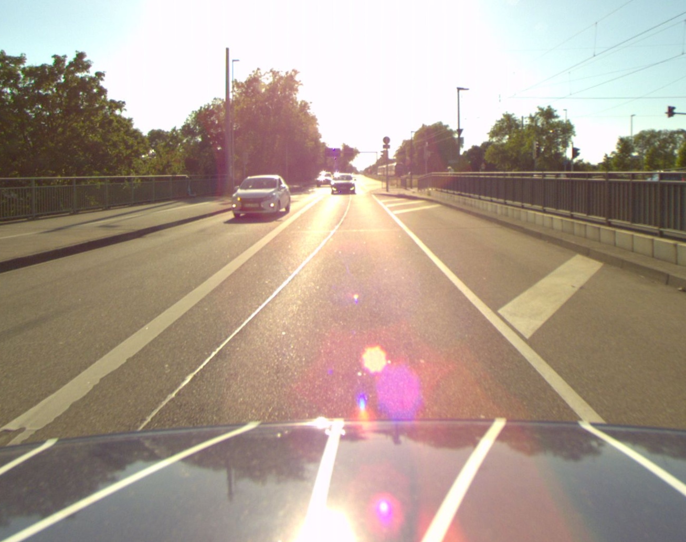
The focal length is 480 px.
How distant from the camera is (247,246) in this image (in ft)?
36.4

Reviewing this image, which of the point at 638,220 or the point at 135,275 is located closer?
the point at 638,220

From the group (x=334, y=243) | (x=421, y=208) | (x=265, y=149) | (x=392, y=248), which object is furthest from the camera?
(x=265, y=149)

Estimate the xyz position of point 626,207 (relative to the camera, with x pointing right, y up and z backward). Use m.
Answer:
(4.62, 1.05, -7.78)

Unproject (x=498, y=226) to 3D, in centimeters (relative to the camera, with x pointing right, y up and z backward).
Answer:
(413, 121, -1277)

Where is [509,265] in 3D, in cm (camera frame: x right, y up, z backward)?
(278, 12, -817)

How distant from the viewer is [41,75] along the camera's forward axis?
83.2 feet

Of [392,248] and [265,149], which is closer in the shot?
[392,248]

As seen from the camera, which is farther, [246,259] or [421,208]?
[421,208]

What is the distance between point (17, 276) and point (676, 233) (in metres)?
10.6

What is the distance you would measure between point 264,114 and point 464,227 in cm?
4202

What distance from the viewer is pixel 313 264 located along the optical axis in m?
8.71

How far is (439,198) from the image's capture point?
2233cm

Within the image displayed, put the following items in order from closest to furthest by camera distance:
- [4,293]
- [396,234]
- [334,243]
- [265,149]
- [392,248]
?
[4,293] < [392,248] < [334,243] < [396,234] < [265,149]

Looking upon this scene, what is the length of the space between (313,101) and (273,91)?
806 inches

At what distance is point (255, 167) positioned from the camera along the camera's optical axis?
5030 centimetres

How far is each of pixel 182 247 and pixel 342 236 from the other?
12.5ft

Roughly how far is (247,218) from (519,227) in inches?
385

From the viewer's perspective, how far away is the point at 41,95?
83.4 feet

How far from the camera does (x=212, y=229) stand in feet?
47.2

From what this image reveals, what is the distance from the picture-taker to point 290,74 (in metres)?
49.5

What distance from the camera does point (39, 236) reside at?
12077 millimetres

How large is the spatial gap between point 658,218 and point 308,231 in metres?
8.53
